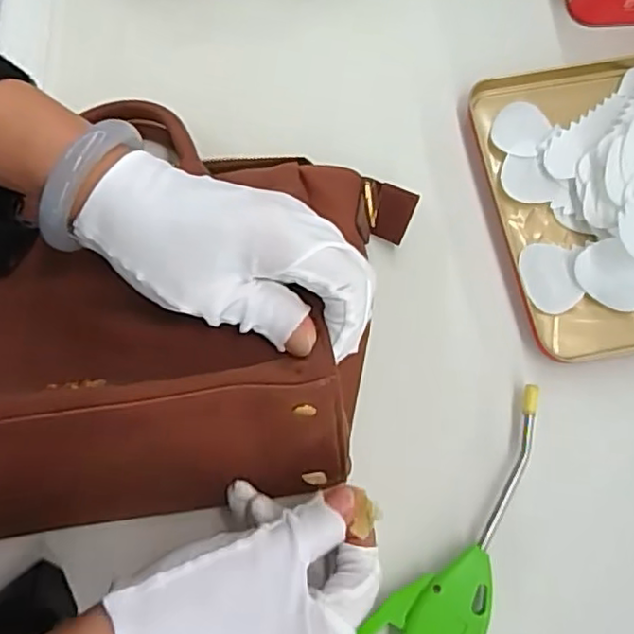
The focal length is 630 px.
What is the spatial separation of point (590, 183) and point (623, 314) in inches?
3.40

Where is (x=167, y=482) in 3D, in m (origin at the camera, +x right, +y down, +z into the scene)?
(-0.075, 0.082, 0.330)

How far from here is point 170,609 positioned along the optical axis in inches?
10.59

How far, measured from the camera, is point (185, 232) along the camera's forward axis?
26.2 centimetres

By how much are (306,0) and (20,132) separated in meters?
0.28

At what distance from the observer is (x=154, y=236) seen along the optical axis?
0.865 ft

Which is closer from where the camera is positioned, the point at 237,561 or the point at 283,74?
the point at 237,561

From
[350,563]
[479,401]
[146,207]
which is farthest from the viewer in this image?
[479,401]

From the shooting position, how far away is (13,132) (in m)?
0.27

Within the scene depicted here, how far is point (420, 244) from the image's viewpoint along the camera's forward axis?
0.39 m

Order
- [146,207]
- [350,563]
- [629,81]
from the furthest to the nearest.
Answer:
1. [629,81]
2. [350,563]
3. [146,207]

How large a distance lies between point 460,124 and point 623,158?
0.11 m

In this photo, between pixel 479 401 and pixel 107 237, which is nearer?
pixel 107 237

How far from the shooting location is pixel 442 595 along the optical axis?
331 millimetres

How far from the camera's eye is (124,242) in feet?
0.88

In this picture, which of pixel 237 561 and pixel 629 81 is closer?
pixel 237 561

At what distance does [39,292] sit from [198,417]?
11.3cm

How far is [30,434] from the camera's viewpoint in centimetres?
27.8

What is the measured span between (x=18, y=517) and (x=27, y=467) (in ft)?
0.18

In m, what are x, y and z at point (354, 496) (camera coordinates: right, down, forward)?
(0.019, 0.087, 0.317)

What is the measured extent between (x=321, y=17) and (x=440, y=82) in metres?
0.11

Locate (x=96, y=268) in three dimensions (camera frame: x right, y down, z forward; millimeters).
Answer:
(-112, -26, 326)

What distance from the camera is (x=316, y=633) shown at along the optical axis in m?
0.28
